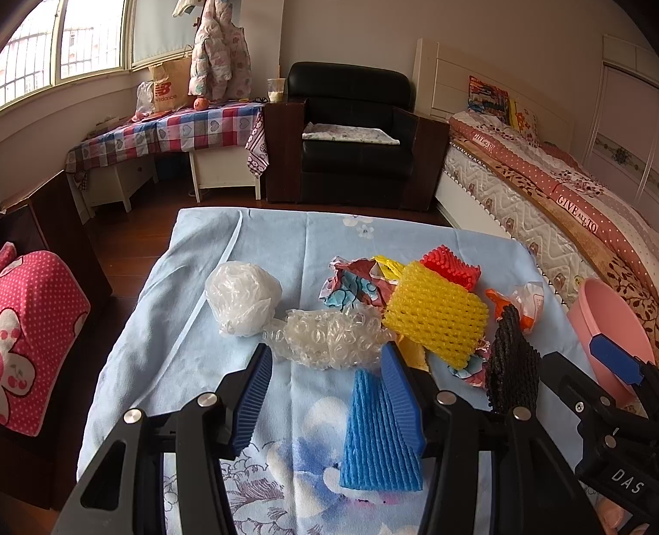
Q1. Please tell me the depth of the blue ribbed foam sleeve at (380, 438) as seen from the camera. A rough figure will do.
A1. 14 cm.

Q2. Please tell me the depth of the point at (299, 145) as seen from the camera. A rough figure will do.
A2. 117 cm.

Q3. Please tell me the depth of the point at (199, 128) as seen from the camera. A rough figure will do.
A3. 107 cm.

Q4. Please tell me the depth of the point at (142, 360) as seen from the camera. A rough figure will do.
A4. 17 cm.

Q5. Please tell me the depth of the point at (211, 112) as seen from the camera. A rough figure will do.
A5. 104 cm.

